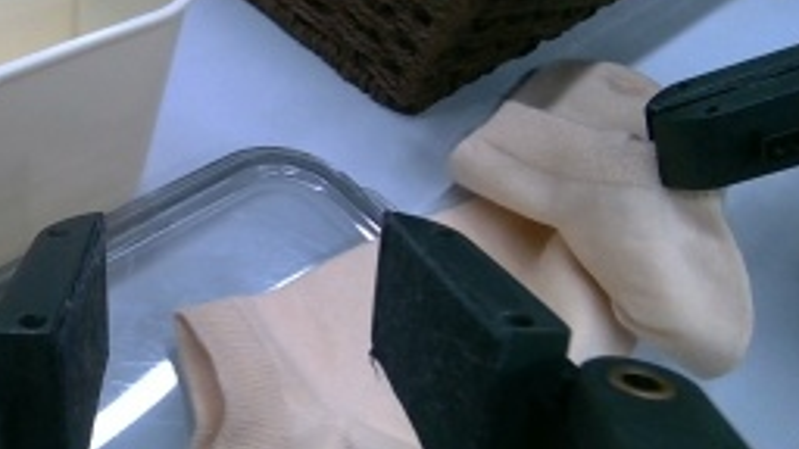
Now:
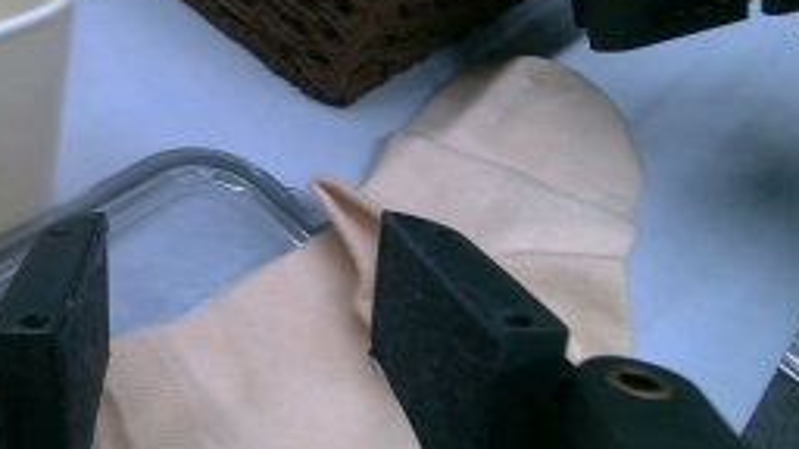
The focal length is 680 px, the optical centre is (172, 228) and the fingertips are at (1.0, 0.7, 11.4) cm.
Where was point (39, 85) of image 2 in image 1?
[144, 85]
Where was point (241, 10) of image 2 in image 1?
[317, 19]
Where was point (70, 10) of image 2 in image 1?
[181, 15]
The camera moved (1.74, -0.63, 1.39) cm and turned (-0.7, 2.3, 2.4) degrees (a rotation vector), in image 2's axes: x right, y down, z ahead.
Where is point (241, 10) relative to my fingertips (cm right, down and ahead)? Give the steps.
Match in image 1: (317, 19)
Lens distortion: small
With the camera's turn undone = (317, 19) rotated by (0.7, -2.3, -2.4) degrees = (280, 6)
Disparity in x = 280 − 241 = 39 px
Pixels from centre = 280 − 172 = 108 px
Depth = (focal length × move right − pixels from centre × move ahead) ÷ disparity = (680 × 1.74 − 108 × 1.39) ÷ 39 = (1183.2 − 150.12) ÷ 39 = 1033.08 ÷ 39 = 26.5 cm
Right of the camera = (x − centre x) × depth ÷ focal length = (241 − 172) × 26.5 ÷ 680 = 2.7 cm
Down from the camera = (y − centre y) × depth ÷ focal length = (10 − 228) × 26.5 ÷ 680 = -8.5 cm
Offset = (right, down, depth) − fingertips = (2.7, -8.5, 26.5) − (1.0, 0.7, 11.4) = (1.7, -9.2, 15.1) cm
Would closing now pinch that exact spot? no
